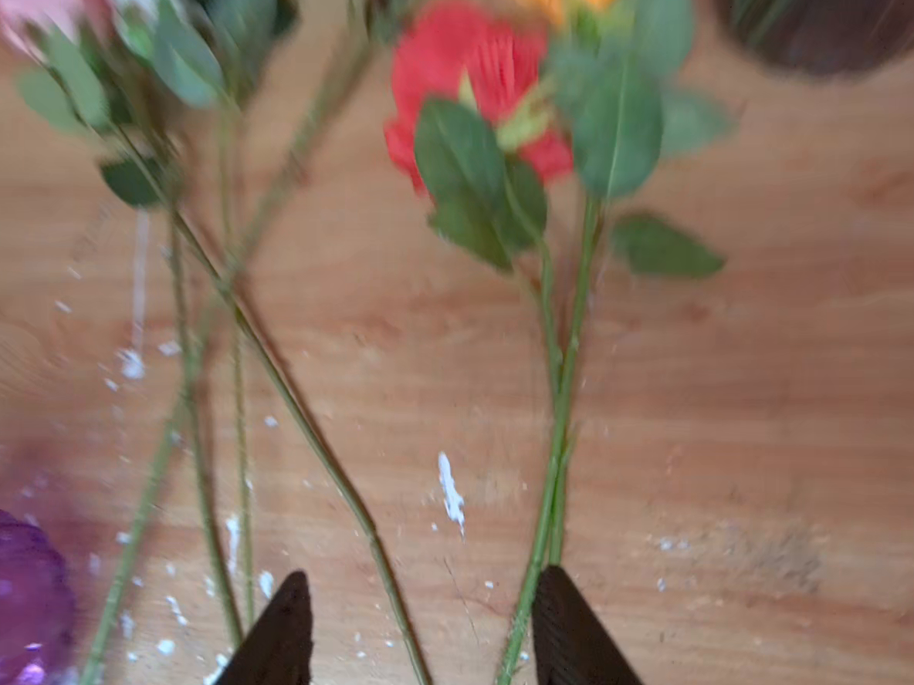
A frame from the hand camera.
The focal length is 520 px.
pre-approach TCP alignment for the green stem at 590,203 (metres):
0.08 to the right; 0.01 up
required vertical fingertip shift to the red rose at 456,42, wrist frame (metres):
0.08 up
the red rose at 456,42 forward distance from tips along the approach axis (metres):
0.20
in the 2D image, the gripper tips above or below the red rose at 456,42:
below
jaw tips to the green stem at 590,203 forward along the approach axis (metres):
0.18
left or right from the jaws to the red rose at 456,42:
right
